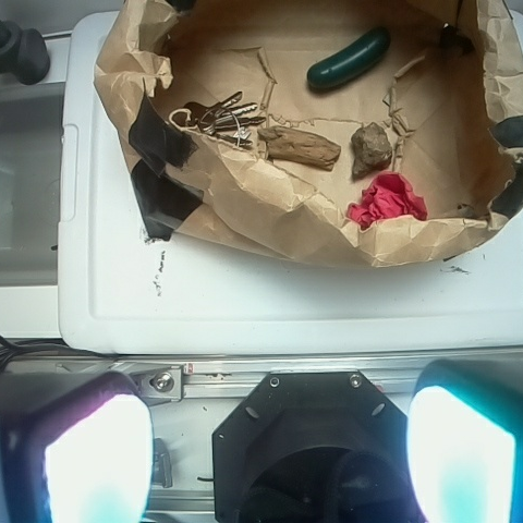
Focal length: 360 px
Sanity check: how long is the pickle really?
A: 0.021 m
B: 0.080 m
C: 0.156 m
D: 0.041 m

B

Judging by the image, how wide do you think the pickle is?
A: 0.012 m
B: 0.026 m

B

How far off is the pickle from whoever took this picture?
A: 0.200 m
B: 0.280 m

B

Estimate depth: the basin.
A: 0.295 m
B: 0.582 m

A

